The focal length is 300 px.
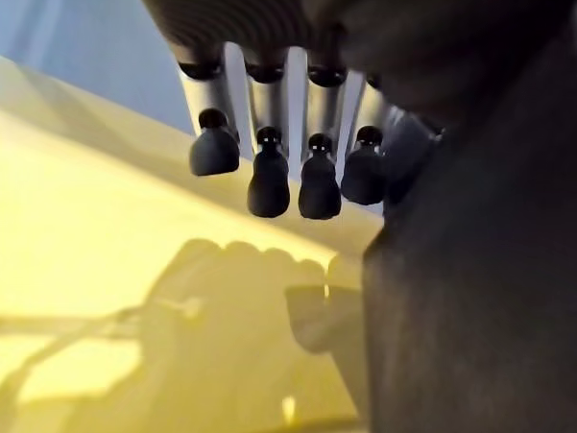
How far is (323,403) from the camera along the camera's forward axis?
0.435 ft

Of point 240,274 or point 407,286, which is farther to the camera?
point 240,274

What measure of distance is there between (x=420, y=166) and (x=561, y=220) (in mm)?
46

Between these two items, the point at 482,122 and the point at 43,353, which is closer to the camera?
the point at 482,122

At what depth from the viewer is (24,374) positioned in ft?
0.386

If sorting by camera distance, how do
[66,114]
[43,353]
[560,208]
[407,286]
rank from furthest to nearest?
[66,114], [43,353], [407,286], [560,208]

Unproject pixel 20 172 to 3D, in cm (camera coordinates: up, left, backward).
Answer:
(2.0, 12.3, -14.3)

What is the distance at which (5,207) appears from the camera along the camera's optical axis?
5.49 inches

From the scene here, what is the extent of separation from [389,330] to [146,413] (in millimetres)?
154

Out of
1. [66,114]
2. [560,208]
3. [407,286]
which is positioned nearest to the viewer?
[560,208]

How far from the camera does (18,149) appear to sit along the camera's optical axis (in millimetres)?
145

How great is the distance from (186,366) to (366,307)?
0.299 feet

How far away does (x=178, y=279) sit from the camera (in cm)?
14.8

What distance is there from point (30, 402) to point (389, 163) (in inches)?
6.38

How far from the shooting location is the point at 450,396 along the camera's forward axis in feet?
0.187

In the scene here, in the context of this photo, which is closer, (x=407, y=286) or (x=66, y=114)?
(x=407, y=286)

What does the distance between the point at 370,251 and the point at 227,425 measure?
0.505 feet

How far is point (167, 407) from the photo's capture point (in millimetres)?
177

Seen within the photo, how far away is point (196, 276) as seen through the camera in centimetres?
15.1

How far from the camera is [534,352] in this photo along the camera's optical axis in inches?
1.65

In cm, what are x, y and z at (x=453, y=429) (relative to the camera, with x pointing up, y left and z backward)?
(-4.2, -3.3, -5.6)

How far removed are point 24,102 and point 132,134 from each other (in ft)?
0.168

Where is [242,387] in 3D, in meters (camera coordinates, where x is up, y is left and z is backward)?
(-0.082, 0.022, -0.139)
